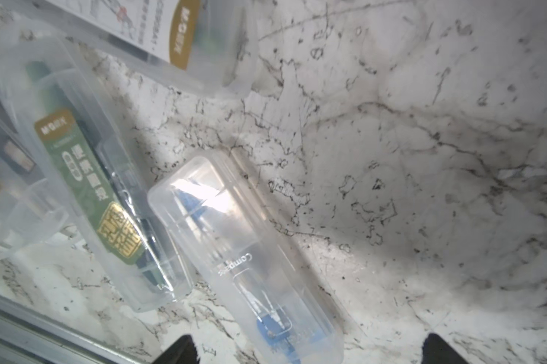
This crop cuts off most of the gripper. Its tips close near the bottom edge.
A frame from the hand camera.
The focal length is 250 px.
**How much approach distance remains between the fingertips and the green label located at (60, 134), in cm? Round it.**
5 centimeters

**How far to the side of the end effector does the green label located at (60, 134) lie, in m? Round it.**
left by 0.12 meters

